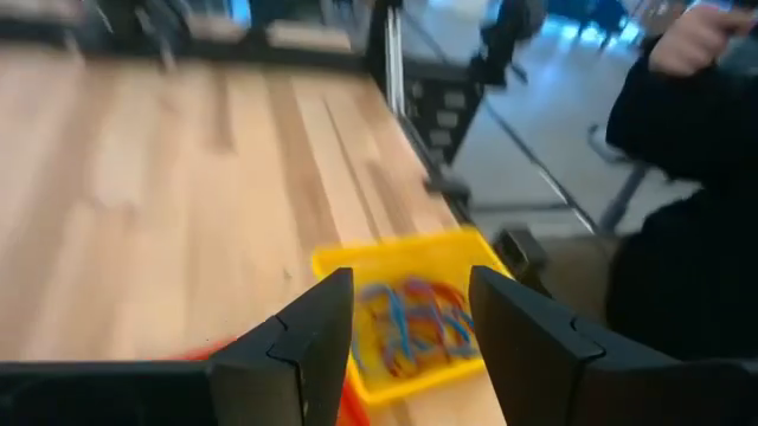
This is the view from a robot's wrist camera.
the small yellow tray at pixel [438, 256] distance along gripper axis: 21cm
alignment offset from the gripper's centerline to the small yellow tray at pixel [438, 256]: right: 4cm, down: 9cm
